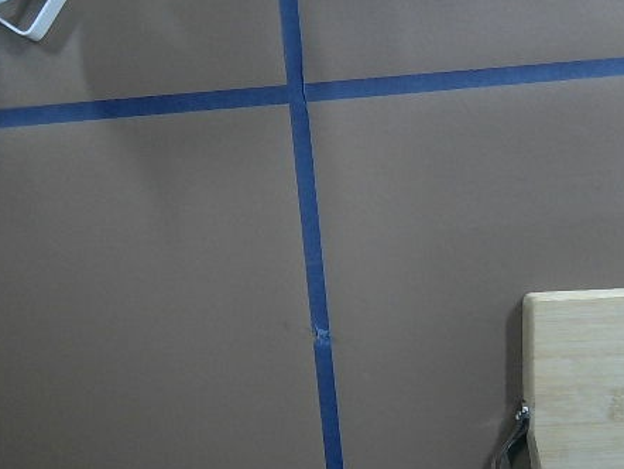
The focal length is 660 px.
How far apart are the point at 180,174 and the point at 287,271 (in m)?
0.079

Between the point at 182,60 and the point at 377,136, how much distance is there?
11.2 centimetres

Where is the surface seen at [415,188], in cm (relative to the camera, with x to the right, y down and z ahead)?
(5.8, -2.6, 36.4)

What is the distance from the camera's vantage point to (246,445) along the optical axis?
376 millimetres

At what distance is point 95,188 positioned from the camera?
14.53 inches

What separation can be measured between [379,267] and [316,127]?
3.33 inches

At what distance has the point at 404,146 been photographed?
363 mm

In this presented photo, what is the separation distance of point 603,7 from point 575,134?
7.0 centimetres

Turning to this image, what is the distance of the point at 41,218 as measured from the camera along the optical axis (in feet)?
1.216

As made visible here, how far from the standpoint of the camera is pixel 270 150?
365 millimetres

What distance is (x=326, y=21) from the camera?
0.360 meters

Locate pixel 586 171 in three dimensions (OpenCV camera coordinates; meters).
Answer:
(0.155, -0.036, 0.361)

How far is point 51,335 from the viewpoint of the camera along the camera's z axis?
0.375 m

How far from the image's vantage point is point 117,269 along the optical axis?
0.371 metres

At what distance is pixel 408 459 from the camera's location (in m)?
0.374

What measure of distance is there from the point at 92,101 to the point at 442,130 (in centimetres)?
19.0

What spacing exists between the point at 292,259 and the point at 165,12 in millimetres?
148

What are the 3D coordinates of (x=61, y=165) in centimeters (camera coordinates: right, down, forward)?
(-13.4, -3.7, 36.9)
